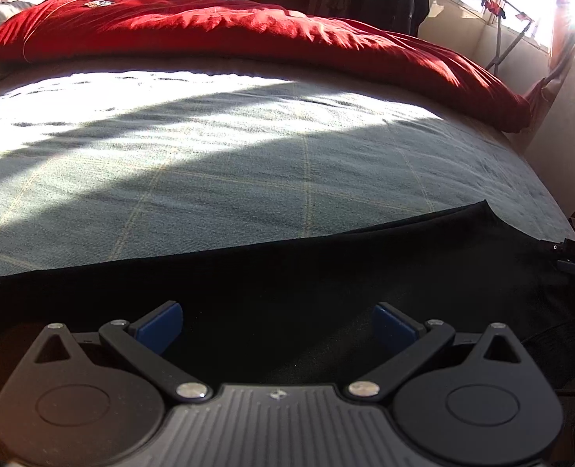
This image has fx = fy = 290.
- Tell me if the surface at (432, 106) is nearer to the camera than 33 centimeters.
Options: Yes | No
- No
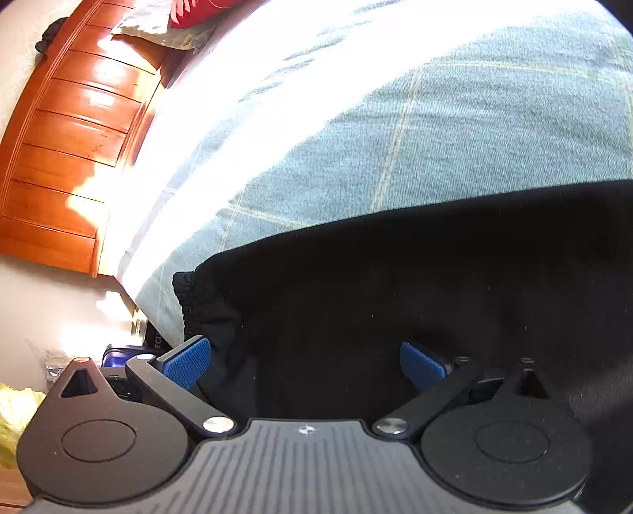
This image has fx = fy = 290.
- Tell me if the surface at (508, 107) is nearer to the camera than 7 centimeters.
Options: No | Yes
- No
